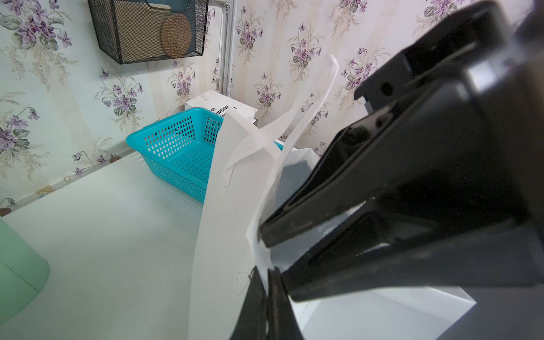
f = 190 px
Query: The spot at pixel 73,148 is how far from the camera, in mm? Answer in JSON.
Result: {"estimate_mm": 465}
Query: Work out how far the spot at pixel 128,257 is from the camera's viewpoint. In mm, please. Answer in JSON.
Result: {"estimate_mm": 362}
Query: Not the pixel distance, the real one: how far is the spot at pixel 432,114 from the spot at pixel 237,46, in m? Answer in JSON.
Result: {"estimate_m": 0.879}
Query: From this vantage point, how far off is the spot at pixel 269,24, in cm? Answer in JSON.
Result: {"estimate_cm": 70.4}
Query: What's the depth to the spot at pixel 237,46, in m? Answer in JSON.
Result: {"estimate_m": 0.788}
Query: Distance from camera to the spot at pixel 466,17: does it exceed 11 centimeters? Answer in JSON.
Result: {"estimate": false}
